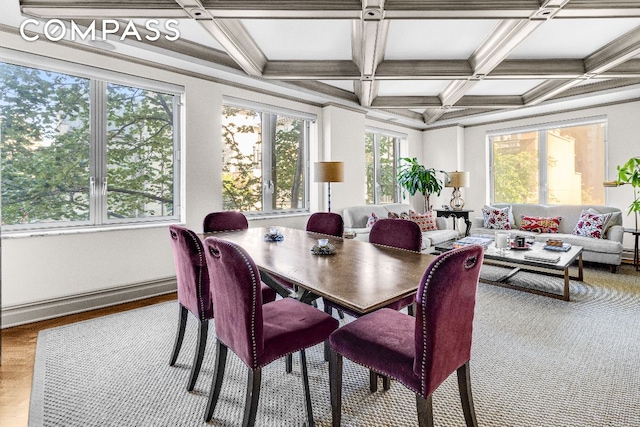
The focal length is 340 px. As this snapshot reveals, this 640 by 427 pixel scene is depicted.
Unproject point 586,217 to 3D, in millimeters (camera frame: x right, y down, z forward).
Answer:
(3869, 58, 4926)

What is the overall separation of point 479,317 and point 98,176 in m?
3.89

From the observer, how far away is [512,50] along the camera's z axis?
10.9ft

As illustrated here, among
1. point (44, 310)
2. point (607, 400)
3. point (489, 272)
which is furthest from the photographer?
point (489, 272)

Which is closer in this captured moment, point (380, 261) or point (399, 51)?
point (380, 261)

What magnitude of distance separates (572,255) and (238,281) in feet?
12.4

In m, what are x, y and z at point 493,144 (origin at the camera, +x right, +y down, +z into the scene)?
(3.43, -1.36, 6.71)

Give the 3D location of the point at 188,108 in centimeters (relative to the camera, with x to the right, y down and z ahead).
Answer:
(-151, -121, 390)

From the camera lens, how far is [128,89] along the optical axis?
141 inches

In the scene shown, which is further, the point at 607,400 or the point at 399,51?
the point at 399,51

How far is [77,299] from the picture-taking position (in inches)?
126

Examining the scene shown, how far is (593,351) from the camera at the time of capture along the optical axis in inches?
96.1

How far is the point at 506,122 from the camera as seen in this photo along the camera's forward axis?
20.8ft

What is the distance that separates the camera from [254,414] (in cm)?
152

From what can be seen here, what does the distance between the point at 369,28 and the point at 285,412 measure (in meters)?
2.86

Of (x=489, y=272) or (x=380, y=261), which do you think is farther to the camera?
(x=489, y=272)

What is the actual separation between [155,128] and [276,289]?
2.65 meters

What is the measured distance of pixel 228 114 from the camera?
444cm

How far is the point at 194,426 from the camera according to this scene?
1.74 metres

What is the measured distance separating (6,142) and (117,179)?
0.88m

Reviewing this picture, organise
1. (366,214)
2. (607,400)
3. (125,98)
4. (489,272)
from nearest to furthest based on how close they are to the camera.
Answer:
(607,400), (125,98), (489,272), (366,214)

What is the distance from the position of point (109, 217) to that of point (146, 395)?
2.14m

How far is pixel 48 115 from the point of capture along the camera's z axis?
3125 mm
